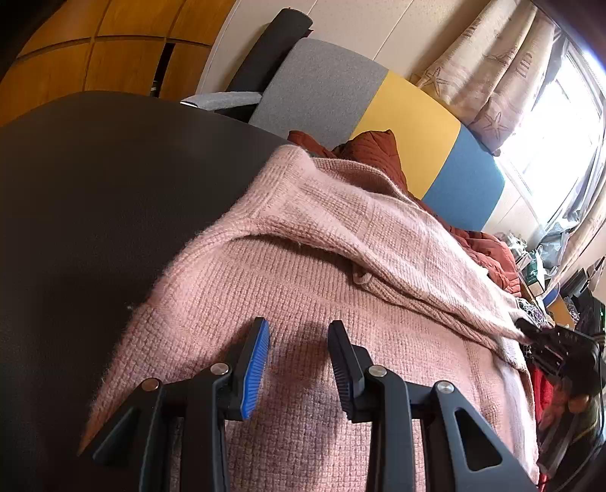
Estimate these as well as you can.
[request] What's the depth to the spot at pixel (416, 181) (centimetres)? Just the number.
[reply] 79.1
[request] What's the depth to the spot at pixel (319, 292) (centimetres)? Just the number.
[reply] 14.1
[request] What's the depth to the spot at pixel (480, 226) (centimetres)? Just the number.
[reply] 82.4
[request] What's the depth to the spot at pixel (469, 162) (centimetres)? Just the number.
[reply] 71.9
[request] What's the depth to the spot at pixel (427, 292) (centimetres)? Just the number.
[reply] 15.6
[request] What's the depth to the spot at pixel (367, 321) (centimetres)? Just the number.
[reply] 14.3
